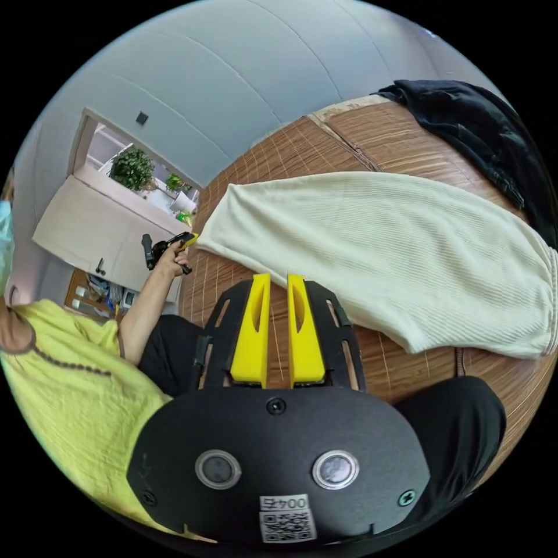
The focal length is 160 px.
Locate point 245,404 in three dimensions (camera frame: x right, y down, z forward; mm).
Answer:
(-12, 41, 45)

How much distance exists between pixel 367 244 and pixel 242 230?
1.057ft

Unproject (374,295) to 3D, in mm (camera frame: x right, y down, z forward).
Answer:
(133, 18, 210)

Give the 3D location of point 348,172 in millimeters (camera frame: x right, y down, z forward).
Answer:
(139, -229, 277)

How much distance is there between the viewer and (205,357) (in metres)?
0.065

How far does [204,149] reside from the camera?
3.060 feet

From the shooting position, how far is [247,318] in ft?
0.272

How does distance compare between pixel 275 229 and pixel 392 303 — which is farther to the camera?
pixel 275 229

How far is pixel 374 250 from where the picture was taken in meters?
0.232

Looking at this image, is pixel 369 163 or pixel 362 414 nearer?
pixel 362 414

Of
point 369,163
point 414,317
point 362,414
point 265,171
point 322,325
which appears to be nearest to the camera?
point 362,414

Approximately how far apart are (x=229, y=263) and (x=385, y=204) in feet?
1.305

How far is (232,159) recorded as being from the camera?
106.7 centimetres

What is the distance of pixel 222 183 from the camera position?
630 mm

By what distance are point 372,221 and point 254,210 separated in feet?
0.999

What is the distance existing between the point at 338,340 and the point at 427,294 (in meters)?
0.197

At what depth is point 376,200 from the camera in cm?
24.1

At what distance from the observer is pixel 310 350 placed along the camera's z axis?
2.68 inches

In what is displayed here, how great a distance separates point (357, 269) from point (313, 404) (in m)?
0.236

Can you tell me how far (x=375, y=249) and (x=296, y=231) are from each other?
0.162m

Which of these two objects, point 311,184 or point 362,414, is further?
point 311,184

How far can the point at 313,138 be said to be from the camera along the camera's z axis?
43.5 cm

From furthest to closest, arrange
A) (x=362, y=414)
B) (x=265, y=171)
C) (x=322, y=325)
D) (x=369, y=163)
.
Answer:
(x=265, y=171), (x=369, y=163), (x=322, y=325), (x=362, y=414)
